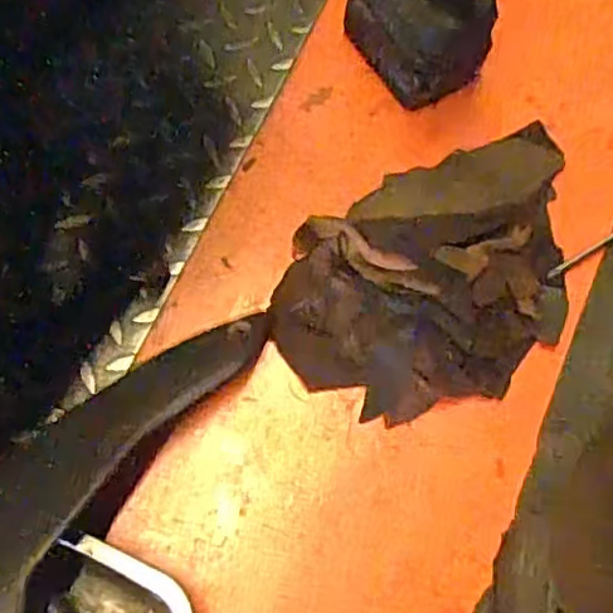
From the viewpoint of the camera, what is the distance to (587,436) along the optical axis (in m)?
0.573

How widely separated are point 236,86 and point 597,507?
435 mm

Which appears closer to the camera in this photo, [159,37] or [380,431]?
[380,431]

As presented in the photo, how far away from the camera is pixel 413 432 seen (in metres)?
0.571

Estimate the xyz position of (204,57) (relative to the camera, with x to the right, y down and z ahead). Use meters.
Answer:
(-0.087, -0.211, 0.647)

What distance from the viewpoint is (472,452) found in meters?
0.568

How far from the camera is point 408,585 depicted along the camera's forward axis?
0.535m

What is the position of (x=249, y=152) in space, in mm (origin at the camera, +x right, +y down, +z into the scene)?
(-47, -127, 631)

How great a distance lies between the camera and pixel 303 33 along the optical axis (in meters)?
0.676

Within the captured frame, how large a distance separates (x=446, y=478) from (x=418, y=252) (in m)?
0.171

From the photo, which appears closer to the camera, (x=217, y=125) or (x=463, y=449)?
(x=463, y=449)

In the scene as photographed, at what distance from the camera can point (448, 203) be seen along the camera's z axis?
1.969ft

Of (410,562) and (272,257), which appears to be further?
(272,257)

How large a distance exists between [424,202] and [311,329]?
133 mm

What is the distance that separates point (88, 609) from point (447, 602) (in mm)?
248

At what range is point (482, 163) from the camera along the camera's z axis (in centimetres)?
62.5

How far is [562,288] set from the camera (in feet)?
1.987

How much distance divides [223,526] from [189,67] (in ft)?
1.229

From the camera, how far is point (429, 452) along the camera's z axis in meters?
0.566

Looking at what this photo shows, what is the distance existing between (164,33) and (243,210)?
0.169m

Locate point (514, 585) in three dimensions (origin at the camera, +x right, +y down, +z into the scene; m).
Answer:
(0.145, 0.195, 0.530)
